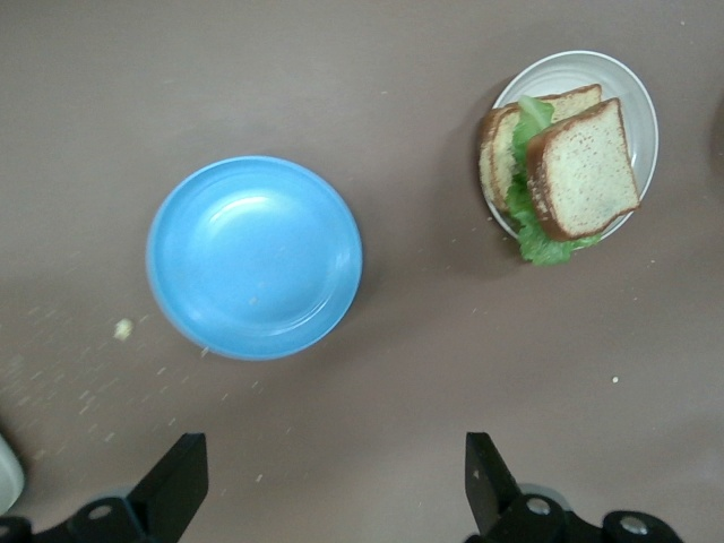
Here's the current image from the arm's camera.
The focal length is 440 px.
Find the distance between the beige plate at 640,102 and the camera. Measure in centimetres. About 44.9cm from the camera.
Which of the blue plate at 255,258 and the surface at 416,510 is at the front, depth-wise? It's the blue plate at 255,258.
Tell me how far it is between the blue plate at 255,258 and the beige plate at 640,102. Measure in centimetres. I'd say 42.6cm.
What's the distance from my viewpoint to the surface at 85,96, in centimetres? 38.4cm or so.
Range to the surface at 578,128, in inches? That's 15.1in.
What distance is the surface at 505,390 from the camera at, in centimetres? About 52.9cm from the camera.
